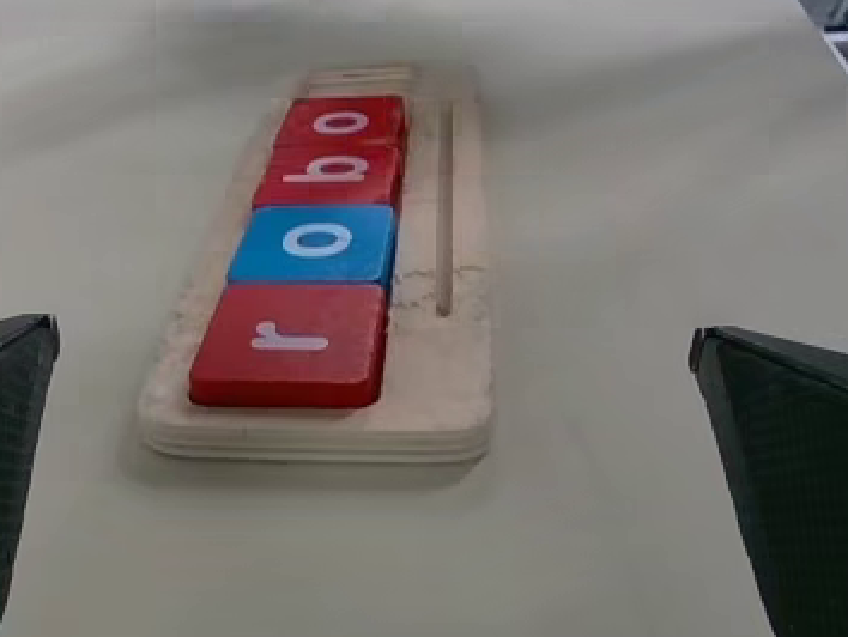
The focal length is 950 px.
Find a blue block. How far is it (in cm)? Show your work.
Position in the image: (295, 243)
Edge pixels: (241, 242), (394, 246)
Size in pixels = √((394 - 241)² + (246 - 242)²) = 153 px
Physical size ≈ 3.3 cm
Depth = focal length · physical size / size in pixels = 950 · 3.3 / 153 = 20.5 cm
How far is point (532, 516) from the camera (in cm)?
15.0
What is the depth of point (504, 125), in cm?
26.8
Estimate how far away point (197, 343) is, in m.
0.183
